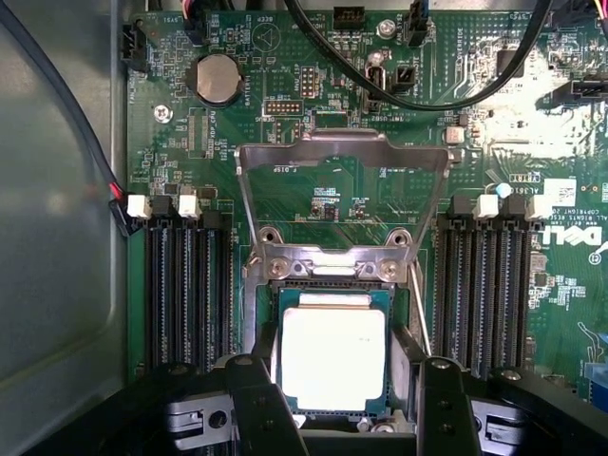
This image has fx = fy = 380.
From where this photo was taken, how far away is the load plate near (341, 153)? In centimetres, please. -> The distance from the camera to the load plate near (341, 153) is 10.4 cm.
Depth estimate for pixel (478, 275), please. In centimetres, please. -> Pixel (478, 275) is at a depth of 15.5 cm.
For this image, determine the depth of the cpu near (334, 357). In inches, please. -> In this image, the depth of the cpu near (334, 357) is roughly 5.8 in.
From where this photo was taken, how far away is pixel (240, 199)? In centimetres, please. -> The z-distance from the camera to pixel (240, 199) is 16.1 cm.
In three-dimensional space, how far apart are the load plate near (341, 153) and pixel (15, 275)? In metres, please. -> The distance from the load plate near (341, 153) to pixel (15, 275) is 0.101 m.
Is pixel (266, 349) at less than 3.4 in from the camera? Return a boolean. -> False
